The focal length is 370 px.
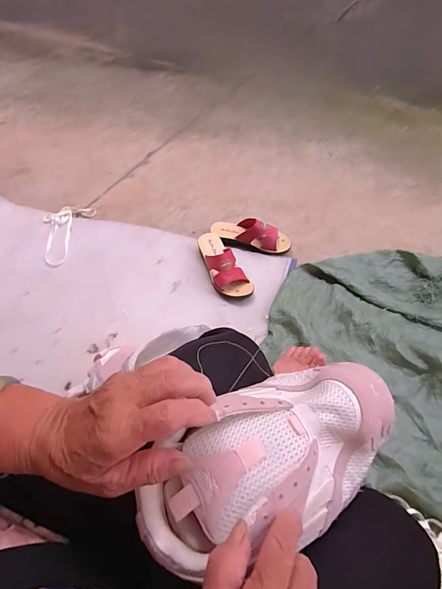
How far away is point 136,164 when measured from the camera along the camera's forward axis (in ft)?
4.33

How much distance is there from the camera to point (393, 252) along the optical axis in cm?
101.1

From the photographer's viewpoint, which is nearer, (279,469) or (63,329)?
(279,469)

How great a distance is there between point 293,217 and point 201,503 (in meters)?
0.98

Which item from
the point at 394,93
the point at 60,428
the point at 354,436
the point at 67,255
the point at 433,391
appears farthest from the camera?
the point at 394,93

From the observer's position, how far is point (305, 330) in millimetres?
872

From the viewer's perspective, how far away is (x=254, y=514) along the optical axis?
10.44 inches

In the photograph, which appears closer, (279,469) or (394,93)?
(279,469)

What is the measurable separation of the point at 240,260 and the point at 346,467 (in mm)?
745

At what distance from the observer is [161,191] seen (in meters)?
1.23

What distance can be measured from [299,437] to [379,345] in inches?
24.99

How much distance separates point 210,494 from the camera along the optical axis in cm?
28.8

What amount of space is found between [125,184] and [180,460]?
1139mm

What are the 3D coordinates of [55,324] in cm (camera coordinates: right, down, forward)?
(-39.7, 7.0, 91.1)

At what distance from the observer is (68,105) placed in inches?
63.14

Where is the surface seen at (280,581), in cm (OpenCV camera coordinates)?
(3.4, 16.3, 22.6)

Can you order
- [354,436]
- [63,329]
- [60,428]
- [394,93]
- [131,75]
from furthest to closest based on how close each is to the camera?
[131,75] > [394,93] > [63,329] > [354,436] > [60,428]

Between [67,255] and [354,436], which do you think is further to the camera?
[67,255]

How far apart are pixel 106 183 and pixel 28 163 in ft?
0.95

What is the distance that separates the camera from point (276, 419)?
317mm

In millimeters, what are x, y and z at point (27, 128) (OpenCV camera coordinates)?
(-748, -643, 1411)

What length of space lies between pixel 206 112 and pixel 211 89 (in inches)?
8.03

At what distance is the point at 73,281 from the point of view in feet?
3.26
